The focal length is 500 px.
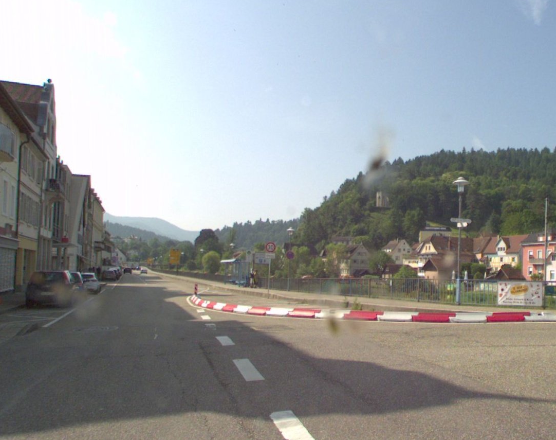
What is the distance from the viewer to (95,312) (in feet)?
62.7

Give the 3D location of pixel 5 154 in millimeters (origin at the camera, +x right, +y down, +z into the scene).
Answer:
(-11314, -2648, 23388)

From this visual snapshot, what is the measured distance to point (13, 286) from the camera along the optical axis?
3042cm

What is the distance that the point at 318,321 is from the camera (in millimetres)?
13347

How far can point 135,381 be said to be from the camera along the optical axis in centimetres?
653

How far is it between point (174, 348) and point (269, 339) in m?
1.87

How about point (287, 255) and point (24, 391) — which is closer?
point (24, 391)

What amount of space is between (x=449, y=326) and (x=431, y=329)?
2.72ft

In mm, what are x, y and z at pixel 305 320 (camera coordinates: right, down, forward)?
(857, 2804, 13839)

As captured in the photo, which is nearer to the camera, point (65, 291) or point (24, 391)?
point (24, 391)

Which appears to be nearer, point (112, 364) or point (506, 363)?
point (506, 363)

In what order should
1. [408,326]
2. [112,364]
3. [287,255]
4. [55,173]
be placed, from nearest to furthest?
[112,364] < [408,326] < [287,255] < [55,173]

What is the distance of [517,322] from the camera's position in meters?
11.7

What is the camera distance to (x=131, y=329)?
1227 centimetres

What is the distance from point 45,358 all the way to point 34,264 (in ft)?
106

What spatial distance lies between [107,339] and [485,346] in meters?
7.43

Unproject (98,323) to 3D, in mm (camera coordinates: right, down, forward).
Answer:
(-4791, 2837, 14309)

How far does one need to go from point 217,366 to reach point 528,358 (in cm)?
468

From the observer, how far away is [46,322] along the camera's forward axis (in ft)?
48.6

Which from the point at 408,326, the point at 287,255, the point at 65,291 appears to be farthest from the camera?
the point at 287,255

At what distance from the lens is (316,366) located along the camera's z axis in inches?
280

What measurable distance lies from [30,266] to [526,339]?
36.1 metres

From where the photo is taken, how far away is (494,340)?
349 inches
